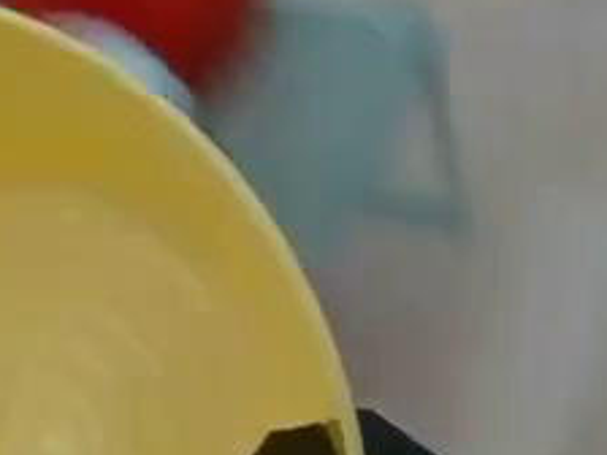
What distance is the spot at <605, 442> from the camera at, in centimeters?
37.5 cm
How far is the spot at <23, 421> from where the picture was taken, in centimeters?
13.6 cm
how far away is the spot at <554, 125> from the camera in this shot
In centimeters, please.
48.1 cm
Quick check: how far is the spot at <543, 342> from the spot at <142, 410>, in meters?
0.310 m
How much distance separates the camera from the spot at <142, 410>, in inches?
5.1 in
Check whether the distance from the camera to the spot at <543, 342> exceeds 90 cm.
no
